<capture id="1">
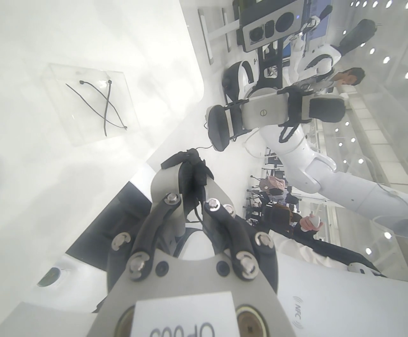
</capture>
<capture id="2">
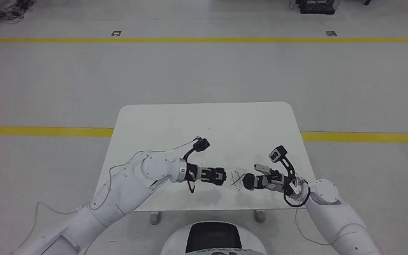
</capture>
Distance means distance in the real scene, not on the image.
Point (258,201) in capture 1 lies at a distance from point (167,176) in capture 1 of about 4.292 meters.
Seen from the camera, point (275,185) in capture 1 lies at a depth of 3.642 meters.
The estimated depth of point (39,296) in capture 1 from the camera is 0.407 meters.
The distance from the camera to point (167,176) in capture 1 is 0.114 meters.
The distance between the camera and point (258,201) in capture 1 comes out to 3.923 meters.
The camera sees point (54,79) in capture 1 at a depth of 0.189 meters.
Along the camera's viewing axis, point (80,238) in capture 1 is 0.490 meters out.
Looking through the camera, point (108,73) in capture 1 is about 0.243 meters away.
